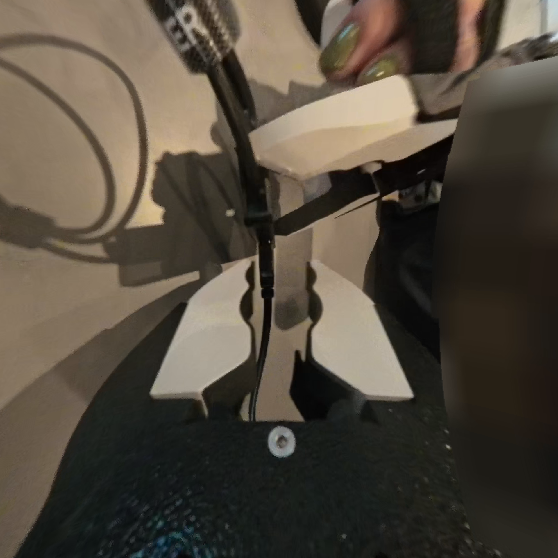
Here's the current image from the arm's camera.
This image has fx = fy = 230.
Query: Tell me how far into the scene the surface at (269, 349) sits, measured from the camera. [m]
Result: Maybe 0.21 m.
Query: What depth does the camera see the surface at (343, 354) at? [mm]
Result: Estimated at 73 mm.
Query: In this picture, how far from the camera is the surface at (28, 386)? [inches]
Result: 4 in from the camera.
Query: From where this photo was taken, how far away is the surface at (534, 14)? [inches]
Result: 81 in, roughly.
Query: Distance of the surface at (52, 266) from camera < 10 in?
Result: Yes
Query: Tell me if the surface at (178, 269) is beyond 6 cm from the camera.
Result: Yes
